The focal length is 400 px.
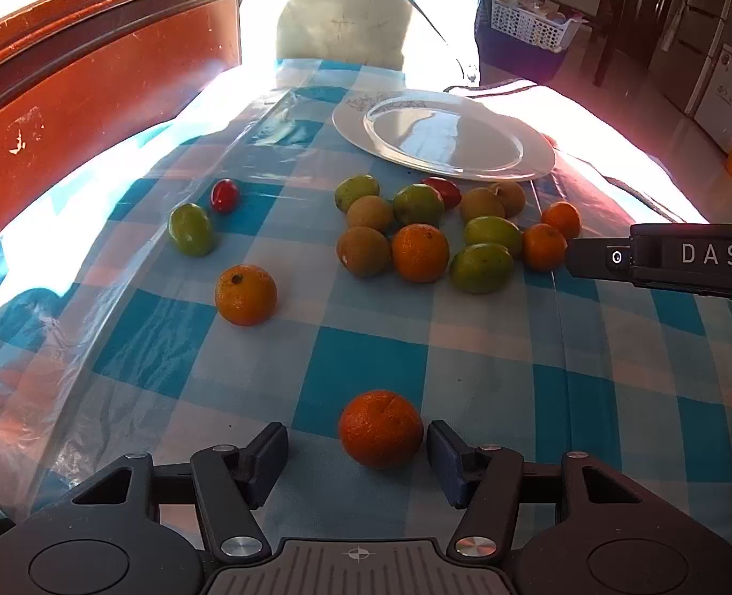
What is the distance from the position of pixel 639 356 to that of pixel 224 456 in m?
0.236

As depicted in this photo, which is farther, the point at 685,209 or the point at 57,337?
the point at 685,209

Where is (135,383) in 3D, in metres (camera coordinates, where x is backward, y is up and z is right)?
(-0.171, -0.040, -0.114)

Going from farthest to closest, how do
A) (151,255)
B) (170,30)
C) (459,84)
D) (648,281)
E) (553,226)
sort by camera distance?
(459,84) > (170,30) > (553,226) > (151,255) > (648,281)

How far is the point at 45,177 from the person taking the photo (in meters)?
0.227

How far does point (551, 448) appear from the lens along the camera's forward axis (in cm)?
16.6

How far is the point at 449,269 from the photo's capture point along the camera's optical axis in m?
0.221

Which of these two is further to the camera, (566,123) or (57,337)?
(566,123)

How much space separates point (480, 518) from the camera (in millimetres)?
67

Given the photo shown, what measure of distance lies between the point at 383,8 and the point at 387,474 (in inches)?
20.35

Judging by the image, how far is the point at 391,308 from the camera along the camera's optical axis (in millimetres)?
212

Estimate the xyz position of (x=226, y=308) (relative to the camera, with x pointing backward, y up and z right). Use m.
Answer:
(-0.185, -0.004, -0.067)

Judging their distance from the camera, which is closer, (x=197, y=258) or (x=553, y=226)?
(x=197, y=258)

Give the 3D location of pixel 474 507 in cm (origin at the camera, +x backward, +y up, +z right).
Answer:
(-7.0, -4.2, 2.2)

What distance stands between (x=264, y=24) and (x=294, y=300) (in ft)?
1.546

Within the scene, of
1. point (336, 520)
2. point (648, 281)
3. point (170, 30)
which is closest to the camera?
point (648, 281)

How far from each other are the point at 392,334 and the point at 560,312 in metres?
0.106

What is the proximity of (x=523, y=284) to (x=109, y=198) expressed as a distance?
1.021 ft

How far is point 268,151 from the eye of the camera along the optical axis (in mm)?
309

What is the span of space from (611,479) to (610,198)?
0.331 meters

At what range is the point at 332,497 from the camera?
147 millimetres

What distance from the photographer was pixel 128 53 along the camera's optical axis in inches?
10.65

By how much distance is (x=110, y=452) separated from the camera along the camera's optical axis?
0.479 feet
